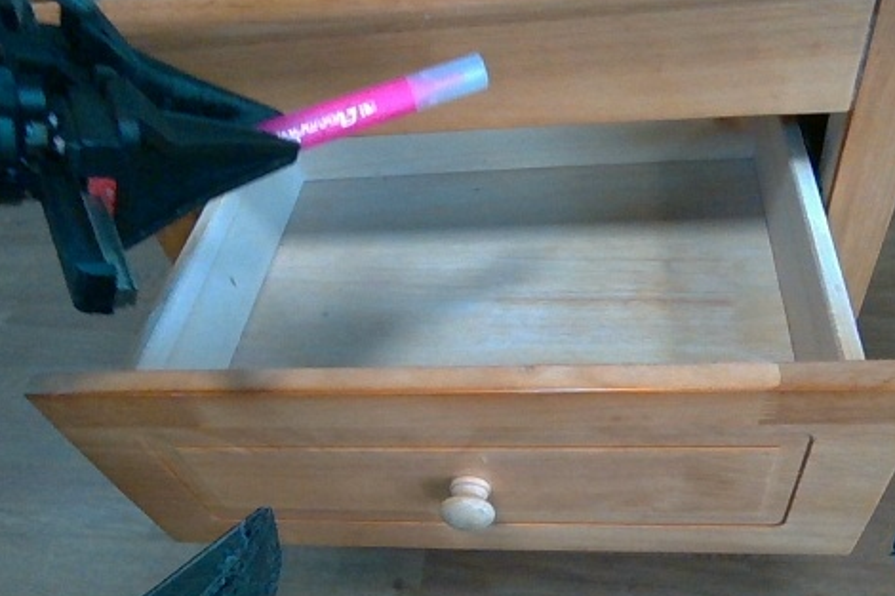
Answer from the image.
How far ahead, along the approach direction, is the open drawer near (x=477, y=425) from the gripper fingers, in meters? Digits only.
0.183
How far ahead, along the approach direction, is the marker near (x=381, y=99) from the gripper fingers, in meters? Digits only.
0.224
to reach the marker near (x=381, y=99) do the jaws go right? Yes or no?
no
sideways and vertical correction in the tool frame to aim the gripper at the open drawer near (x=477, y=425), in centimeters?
left by 2.5, then down by 11.2
